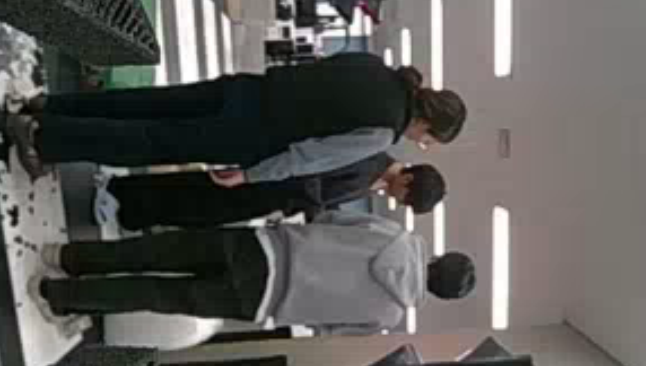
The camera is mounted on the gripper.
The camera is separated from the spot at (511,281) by 4.09 metres.
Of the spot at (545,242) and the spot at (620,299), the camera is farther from the spot at (545,242).
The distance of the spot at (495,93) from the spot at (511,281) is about 1.67 metres.
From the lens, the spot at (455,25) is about 5.44 metres away.
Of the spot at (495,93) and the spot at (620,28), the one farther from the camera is the spot at (495,93).
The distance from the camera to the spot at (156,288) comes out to 1.90 metres.
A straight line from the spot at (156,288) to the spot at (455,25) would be 4.65 metres long.
